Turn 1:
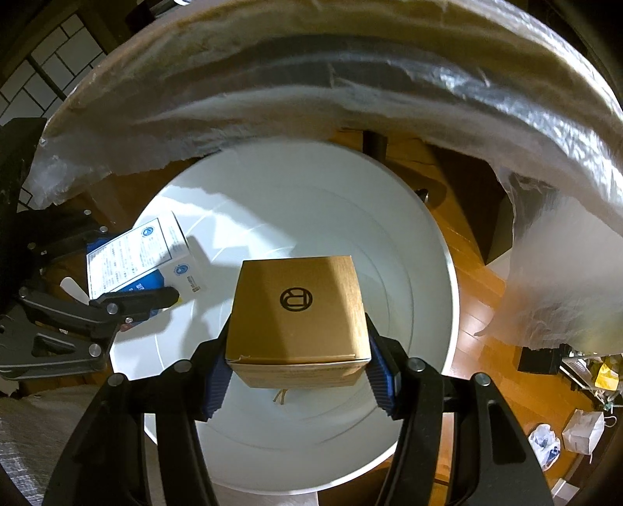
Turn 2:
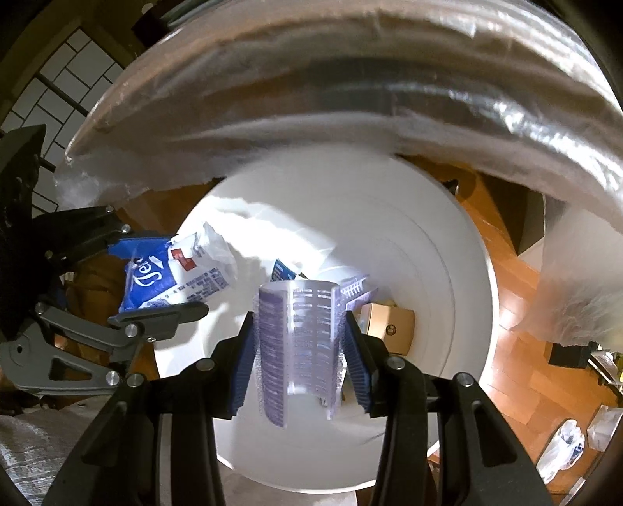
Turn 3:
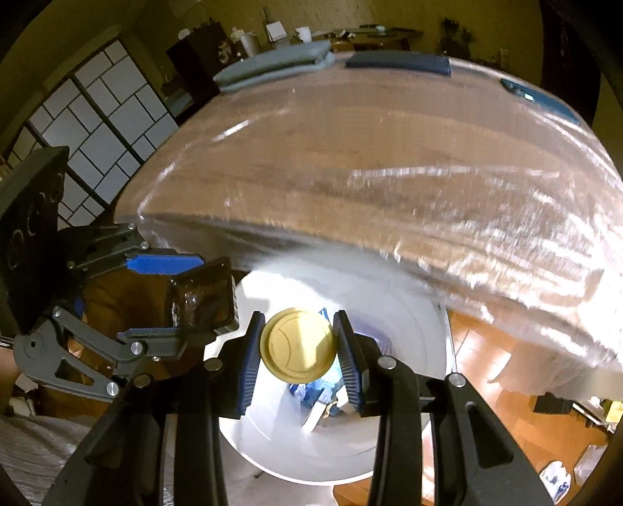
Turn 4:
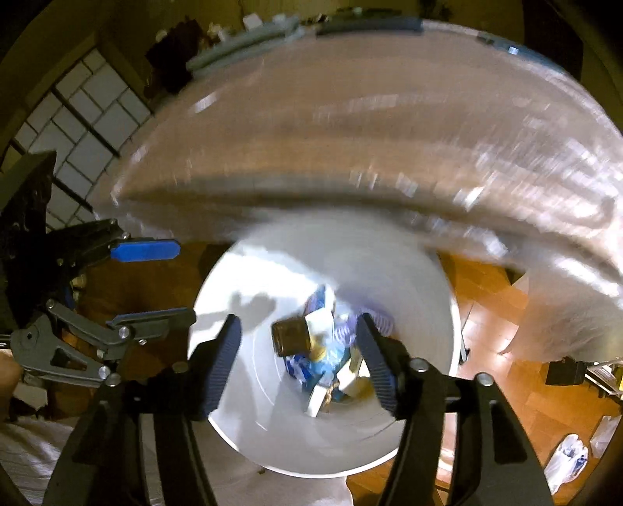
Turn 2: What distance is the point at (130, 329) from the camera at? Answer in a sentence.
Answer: Along the camera's viewing axis, the point at (130, 329) is 3.5 inches out.
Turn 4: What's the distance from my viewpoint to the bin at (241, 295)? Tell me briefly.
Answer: The bin at (241, 295) sits 11.1 inches from the camera.
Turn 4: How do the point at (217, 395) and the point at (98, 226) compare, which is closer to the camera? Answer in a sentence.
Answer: Of the point at (217, 395) and the point at (98, 226), the camera is closer to the point at (217, 395).
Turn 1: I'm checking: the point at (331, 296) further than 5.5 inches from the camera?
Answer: No.
